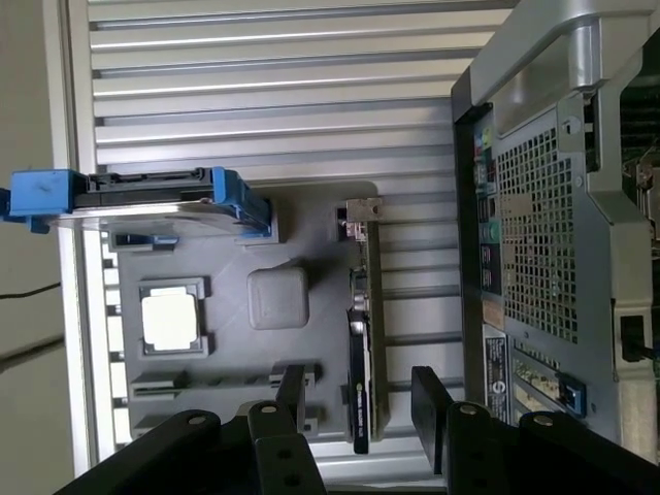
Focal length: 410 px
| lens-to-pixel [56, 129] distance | 339 millimeters |
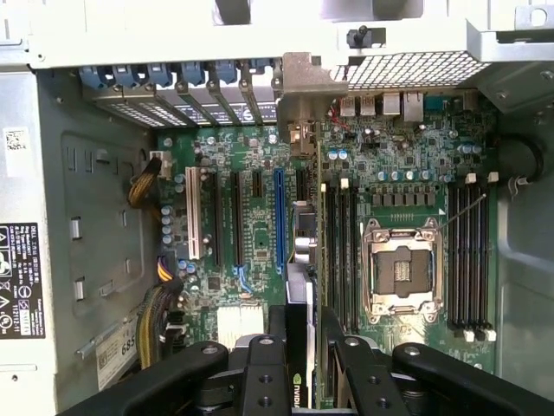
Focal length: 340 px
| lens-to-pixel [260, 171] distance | 323 millimeters |
